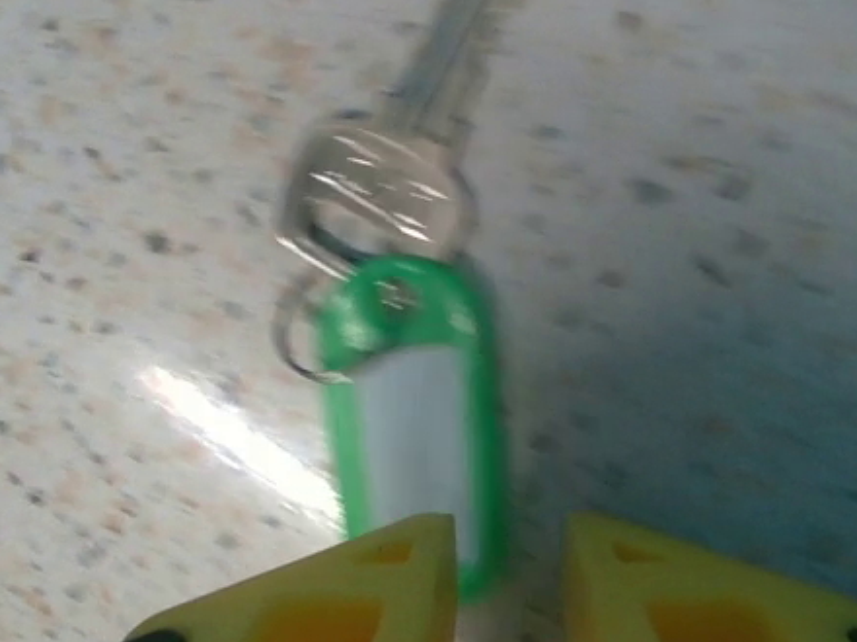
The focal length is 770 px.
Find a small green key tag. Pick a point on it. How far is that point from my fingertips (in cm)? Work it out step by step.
Where the fingertips would meet: at (508, 551), depth ≈ 9.3 cm
Small green key tag: at (406, 327), depth ≈ 10.1 cm
Forward = object depth - fingertip depth = 10.1 - 9.3 = 0.8 cm
Right of the fingertips ≈ -1.3 cm
Down from the fingertips ≈ -2.7 cm
Straight-line distance = sqrt(forward^2 + right^2 + down^2) = sqrt(0.8^2 + (-1.3)^2 + (-2.7)^2) = 3.1 cm
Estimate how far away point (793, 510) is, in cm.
9.2
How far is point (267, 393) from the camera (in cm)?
10.8
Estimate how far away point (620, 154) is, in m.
0.094
